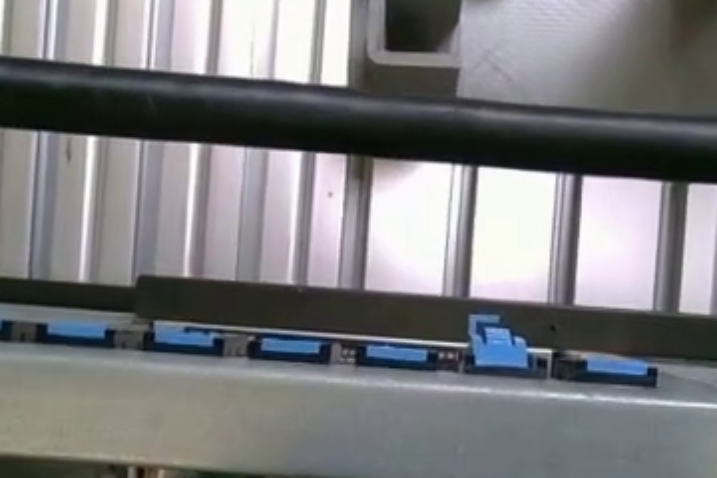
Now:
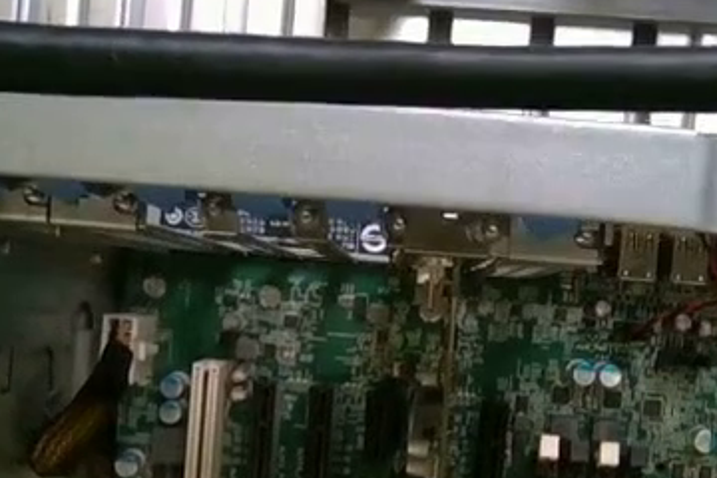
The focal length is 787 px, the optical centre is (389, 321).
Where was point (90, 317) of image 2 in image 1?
hidden
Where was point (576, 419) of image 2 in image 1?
out of view
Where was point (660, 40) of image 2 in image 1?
hidden
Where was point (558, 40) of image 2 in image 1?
hidden
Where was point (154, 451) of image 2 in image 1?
out of view
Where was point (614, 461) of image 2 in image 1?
out of view
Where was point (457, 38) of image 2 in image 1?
hidden
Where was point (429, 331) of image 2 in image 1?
hidden
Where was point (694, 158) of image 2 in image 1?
out of view
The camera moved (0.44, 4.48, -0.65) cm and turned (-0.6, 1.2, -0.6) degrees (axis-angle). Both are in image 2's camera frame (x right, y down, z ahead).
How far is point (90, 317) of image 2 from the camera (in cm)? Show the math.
Same point in image 1: hidden, so can't triangulate
Depth by eye ≈ 27.4 cm
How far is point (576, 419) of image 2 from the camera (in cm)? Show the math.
Same point in image 1: out of view, so can't triangulate
Depth by eye ≈ 28.1 cm
